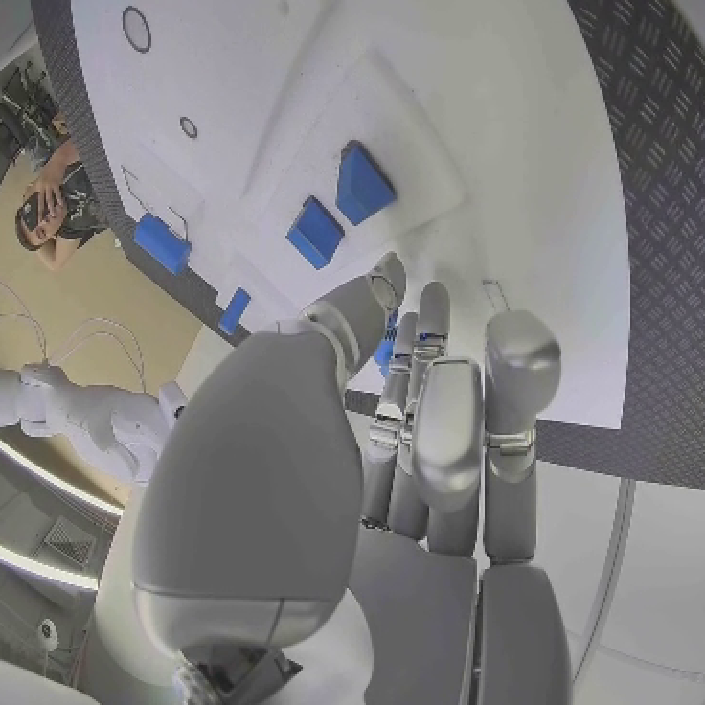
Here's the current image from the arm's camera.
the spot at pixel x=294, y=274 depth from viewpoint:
19.0 centimeters
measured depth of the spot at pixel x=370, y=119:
7.7 centimeters
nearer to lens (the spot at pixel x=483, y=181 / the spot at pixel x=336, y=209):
the spot at pixel x=483, y=181
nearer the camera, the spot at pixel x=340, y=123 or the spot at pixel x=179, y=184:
the spot at pixel x=340, y=123
